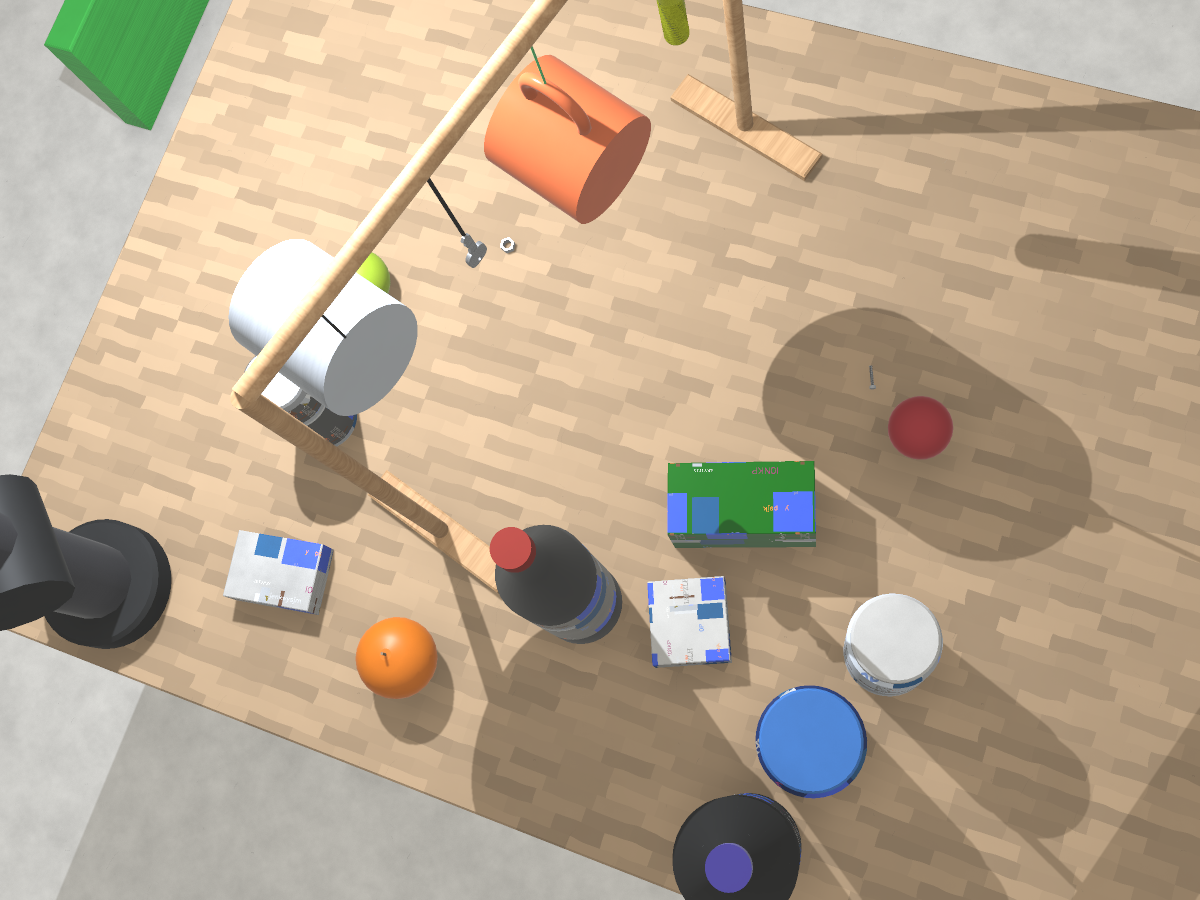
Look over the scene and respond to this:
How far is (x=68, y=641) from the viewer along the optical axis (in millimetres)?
1298

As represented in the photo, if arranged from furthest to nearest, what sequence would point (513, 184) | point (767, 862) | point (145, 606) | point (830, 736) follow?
point (513, 184)
point (145, 606)
point (830, 736)
point (767, 862)

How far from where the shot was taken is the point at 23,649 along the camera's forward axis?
2.08 metres

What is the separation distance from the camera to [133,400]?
1.35 m

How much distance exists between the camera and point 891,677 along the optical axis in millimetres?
1047

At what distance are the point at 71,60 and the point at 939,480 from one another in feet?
5.05

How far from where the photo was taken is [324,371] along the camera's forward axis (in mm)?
889

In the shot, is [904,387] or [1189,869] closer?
[1189,869]

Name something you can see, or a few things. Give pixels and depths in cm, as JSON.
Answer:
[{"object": "jar", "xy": [811, 741], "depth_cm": 104.0}, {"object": "mug", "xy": [325, 352], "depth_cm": 88.6}]

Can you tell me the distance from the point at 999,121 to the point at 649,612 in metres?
0.57

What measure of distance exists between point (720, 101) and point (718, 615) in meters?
0.51

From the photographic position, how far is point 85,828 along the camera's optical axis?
200.2 centimetres

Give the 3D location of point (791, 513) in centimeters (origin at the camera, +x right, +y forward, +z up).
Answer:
(16.4, 114.9, -5.4)

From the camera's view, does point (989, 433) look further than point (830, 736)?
Yes

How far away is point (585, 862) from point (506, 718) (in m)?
0.75

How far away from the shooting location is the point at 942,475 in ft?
3.96

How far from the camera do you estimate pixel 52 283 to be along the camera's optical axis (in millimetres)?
2232

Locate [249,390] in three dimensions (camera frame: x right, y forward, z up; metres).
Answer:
(-0.213, 0.813, 0.036)
